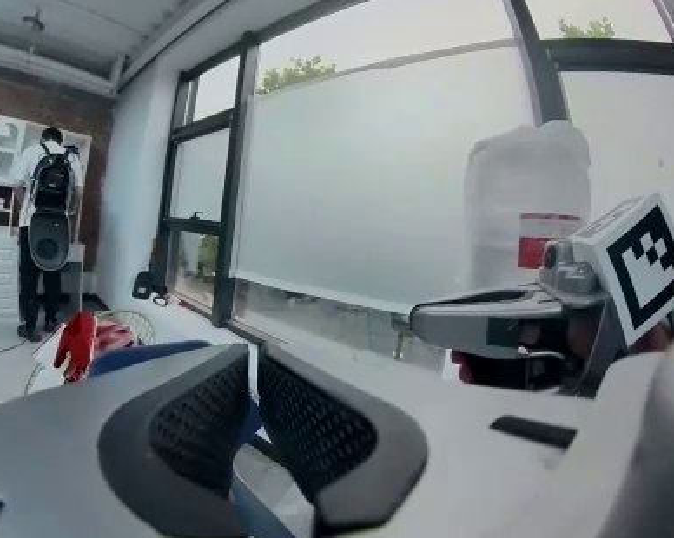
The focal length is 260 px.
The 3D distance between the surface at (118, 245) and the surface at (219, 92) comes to 185 centimetres.
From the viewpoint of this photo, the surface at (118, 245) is 201 centimetres away.
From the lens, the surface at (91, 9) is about 93 centimetres away.
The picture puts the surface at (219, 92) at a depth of 188 centimetres.
